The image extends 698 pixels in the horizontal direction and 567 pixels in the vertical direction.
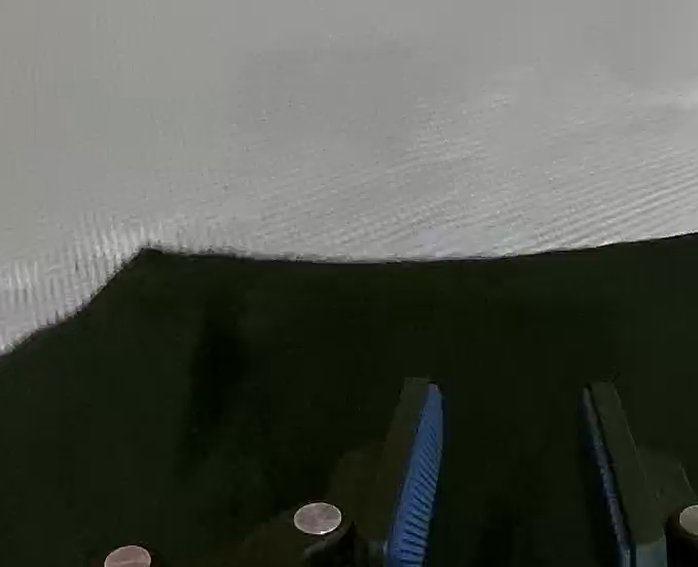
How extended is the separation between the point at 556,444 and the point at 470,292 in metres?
0.056

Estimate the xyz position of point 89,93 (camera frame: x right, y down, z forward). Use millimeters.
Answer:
(-102, -68, 220)

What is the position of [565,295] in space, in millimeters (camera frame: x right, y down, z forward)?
(72, 4, 203)

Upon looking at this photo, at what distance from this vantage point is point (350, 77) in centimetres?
23.7

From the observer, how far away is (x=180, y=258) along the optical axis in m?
0.196

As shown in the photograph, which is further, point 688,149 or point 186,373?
point 688,149

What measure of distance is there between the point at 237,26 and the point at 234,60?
0.064ft

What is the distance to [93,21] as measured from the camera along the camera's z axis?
23.5 centimetres

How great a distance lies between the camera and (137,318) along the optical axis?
0.181 metres

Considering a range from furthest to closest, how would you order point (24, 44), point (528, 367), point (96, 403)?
1. point (24, 44)
2. point (528, 367)
3. point (96, 403)

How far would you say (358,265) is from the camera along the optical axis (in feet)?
0.660

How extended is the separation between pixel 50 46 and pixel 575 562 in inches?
10.36

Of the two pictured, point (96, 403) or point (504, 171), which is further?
point (504, 171)

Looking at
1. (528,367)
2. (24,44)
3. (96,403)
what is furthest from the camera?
(24,44)

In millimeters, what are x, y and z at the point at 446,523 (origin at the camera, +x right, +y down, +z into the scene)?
(25, 67, 167)

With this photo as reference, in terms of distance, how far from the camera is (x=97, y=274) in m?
0.192

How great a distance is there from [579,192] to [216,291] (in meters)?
0.139

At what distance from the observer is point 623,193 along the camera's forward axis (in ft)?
0.757

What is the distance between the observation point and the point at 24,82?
219 millimetres

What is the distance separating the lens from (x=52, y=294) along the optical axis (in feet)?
0.616

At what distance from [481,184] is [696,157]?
10.9 centimetres

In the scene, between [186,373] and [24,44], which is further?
[24,44]

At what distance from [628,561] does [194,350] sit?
0.134 m
